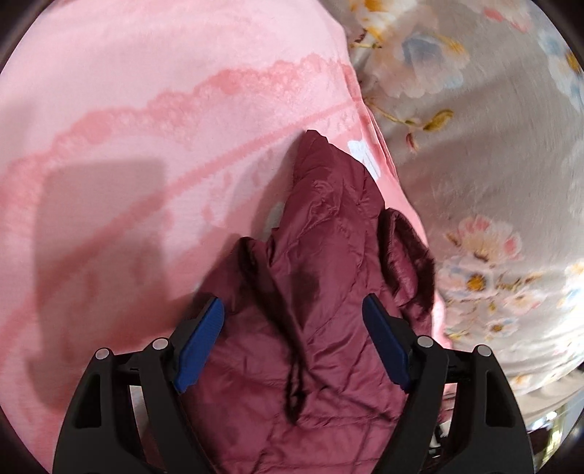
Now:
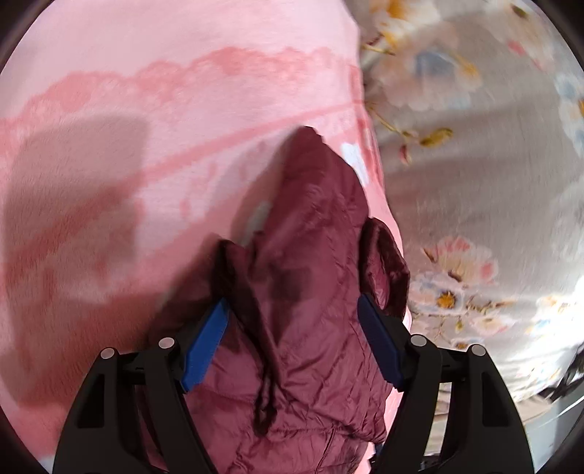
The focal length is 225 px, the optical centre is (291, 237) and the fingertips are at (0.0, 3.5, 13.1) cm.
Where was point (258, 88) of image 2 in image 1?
[257, 103]
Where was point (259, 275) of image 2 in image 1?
[279, 266]
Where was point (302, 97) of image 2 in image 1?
[300, 104]
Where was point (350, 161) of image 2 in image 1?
[358, 157]
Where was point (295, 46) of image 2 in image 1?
[284, 58]
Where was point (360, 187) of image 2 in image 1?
[372, 180]
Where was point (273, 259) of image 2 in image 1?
[290, 250]
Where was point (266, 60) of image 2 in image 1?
[260, 76]
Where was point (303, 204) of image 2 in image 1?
[312, 198]
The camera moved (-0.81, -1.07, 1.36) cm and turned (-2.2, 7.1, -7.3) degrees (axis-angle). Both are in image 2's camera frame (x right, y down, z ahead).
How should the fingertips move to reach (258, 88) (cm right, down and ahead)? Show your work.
Match in image 1: (257, 103)
Lens distortion: too large to triangulate
Depth ≈ 14.8 cm
Right of the camera ≈ -2.6 cm
Down from the camera ≈ -11.7 cm
Offset = (right, down, depth) - fingertips = (-2.6, -11.7, 14.8) - (0.0, 3.5, 13.1) = (-2.6, -15.2, 1.7) cm
Would the fingertips close on that exact spot? no
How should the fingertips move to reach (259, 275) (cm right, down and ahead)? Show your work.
Match in image 1: (279, 266)
Lens distortion: small
Corrected for the turn = (279, 266) rotated by (2.2, -7.1, 7.3) degrees = (248, 254)
Parallax in y = 254 - 275 = -21 px
Pixels from centre = 254 - 237 = 17 px
Depth = (focal length * move down - pixels from centre * move ahead) / parallax = (225 * (-1.07) - 17 * 1.36) / (-21) = (-240.75 - 23.12) / (-21) = -263.87 / (-21) = 12.6 cm
Right of the camera = (x - centre x) * depth / focal length = (259 - 291) * 12.6 / 225 = -1.8 cm
Down from the camera = (y - centre y) * depth / focal length = (275 - 237) * 12.6 / 225 = 2.1 cm
Offset = (right, down, depth) - fingertips = (-1.8, 2.1, 12.6) - (0.0, 3.5, 13.1) = (-1.8, -1.4, -0.5) cm
Would the fingertips close on that exact spot? maybe
